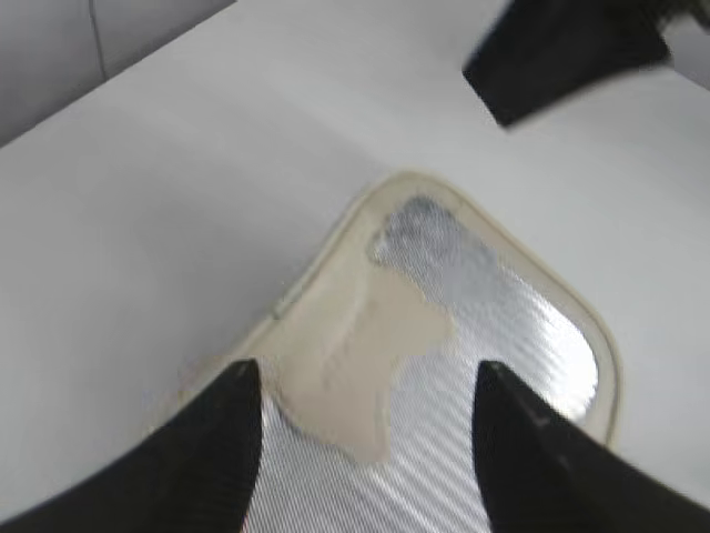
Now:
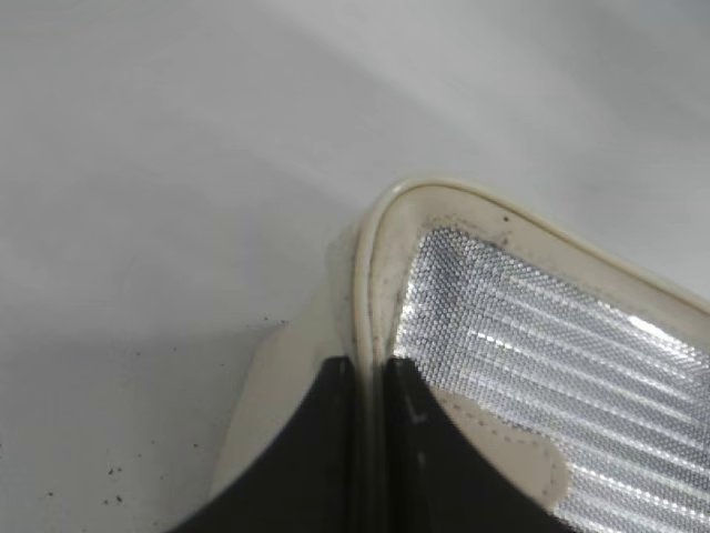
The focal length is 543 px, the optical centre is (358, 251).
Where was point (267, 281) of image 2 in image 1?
[249, 241]
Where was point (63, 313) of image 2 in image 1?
[121, 254]
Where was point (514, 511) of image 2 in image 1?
on the gripper
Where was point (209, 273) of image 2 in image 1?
[211, 236]
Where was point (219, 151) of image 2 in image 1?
[219, 168]
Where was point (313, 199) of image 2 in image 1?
[279, 195]
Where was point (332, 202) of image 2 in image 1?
[292, 197]
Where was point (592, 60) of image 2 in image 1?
[468, 116]
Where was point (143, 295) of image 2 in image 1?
[170, 247]
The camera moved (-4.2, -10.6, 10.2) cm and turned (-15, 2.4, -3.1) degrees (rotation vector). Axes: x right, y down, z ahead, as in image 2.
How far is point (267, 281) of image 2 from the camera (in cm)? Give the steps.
Same point in image 1: (249, 241)
Lens distortion: small
Corrected for the turn = (249, 241) rotated by (15, -2.4, 3.1) degrees = (225, 87)
Shift in y = 87 − 281 = -194 px
Pixels from centre = 87 − 251 = -164 px
Depth = (focal length × move down − pixels from centre × move ahead) / shift = (543 × (-10.6) − (-164) × 10.2) / (-194) = (-5755.8 − (-1672.8)) / (-194) = -4083 / (-194) = 21.0 cm
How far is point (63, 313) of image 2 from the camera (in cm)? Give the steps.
Same point in image 1: (121, 254)
Lens distortion: small
Corrected for the turn = (121, 254) rotated by (15, -2.4, 3.1) degrees = (88, 93)
Shift in y = 93 − 313 = -220 px
Pixels from centre = 93 − 251 = -158 px
Depth = (focal length × move down − pixels from centre × move ahead) / shift = (543 × (-10.6) − (-158) × 10.2) / (-220) = (-5755.8 − (-1611.6)) / (-220) = -4144.2 / (-220) = 18.8 cm
